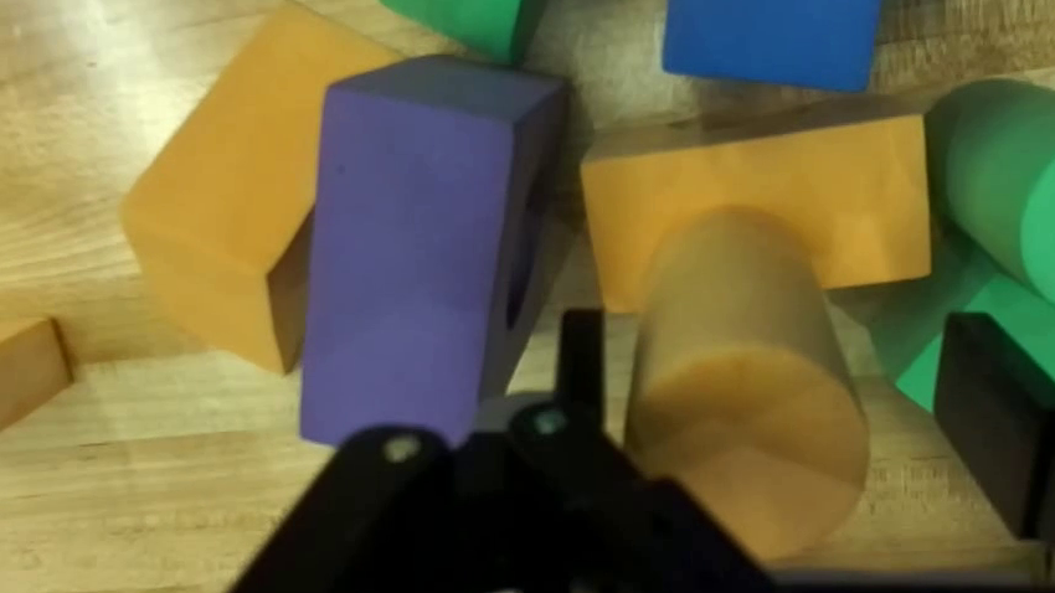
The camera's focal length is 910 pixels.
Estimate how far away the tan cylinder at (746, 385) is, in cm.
14.2
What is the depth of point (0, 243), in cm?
26.5
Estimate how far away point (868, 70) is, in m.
0.157
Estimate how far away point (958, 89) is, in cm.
22.6
